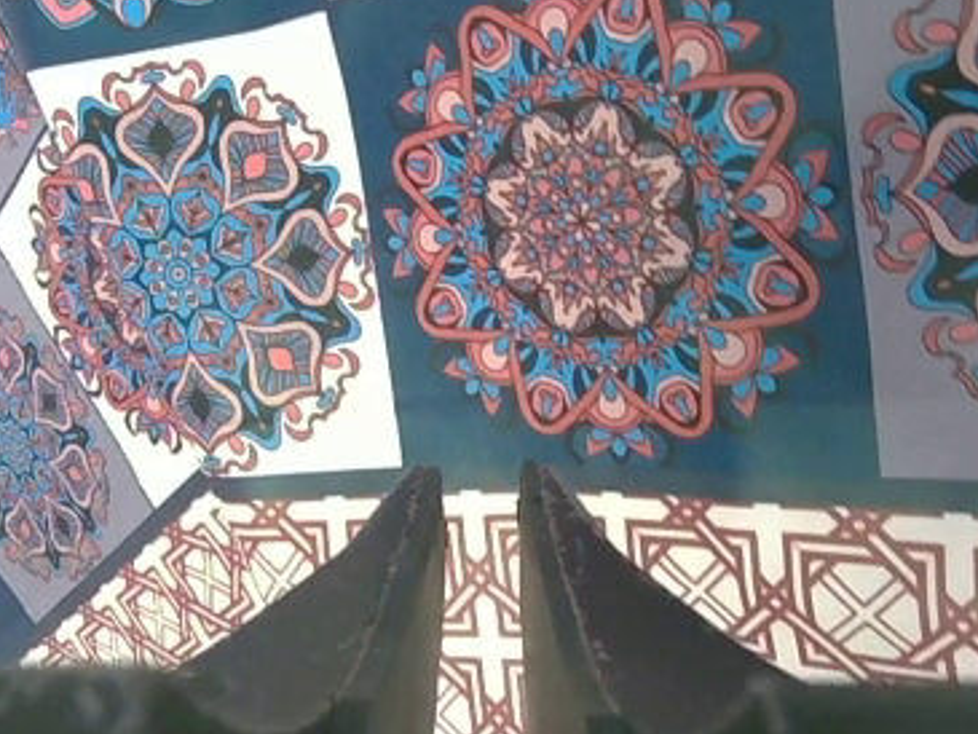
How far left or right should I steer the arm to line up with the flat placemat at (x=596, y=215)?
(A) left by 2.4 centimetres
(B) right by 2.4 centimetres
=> B
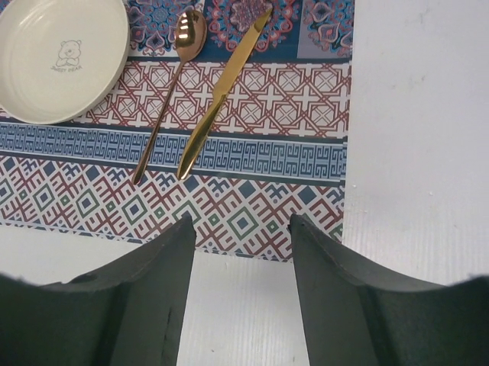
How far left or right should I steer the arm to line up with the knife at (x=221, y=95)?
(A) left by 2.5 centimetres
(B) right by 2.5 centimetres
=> A
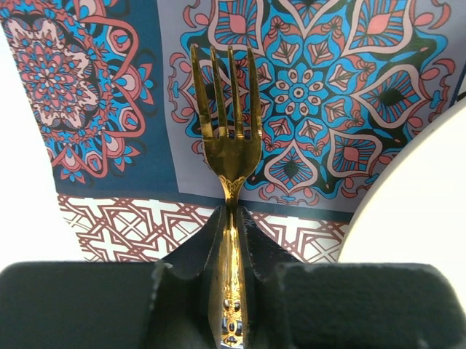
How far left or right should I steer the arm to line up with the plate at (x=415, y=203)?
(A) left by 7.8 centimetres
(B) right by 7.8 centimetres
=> B
